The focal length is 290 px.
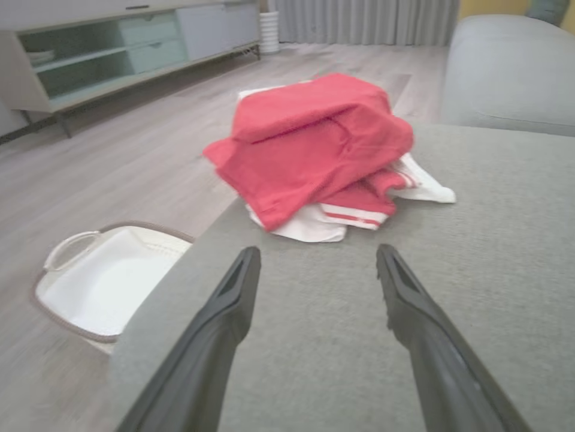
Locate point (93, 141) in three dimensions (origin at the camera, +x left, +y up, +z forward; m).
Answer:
(0.973, 0.371, 1.565)

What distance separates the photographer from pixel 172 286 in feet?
0.806

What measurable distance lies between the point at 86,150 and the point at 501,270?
173.7cm

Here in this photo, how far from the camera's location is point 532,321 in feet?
0.526

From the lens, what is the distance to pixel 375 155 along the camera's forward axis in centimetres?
22.8

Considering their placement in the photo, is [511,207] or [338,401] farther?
[511,207]

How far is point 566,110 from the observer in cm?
48.6

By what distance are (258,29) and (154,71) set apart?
134.7 centimetres

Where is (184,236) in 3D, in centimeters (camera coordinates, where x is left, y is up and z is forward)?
(20.6, -4.1, 60.9)

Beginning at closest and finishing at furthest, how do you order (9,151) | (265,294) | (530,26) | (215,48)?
(265,294) → (530,26) → (9,151) → (215,48)

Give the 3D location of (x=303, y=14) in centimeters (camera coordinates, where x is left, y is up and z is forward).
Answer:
(-19.1, 238.5, 352.3)

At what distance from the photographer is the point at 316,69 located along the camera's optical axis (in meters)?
2.452

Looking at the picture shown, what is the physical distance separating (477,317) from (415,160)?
0.203 meters

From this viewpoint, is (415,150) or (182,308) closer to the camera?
(182,308)

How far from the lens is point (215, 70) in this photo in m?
2.701

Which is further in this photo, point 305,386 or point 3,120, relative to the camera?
point 3,120

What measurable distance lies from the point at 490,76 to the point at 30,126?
7.325 feet

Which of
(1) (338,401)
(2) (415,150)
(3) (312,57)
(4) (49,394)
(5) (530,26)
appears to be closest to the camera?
(1) (338,401)

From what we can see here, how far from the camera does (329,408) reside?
153 millimetres

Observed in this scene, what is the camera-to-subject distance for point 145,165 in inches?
50.77

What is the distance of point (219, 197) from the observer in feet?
3.398

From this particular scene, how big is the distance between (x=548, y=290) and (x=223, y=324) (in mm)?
213

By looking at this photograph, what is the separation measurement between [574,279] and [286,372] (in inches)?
7.97
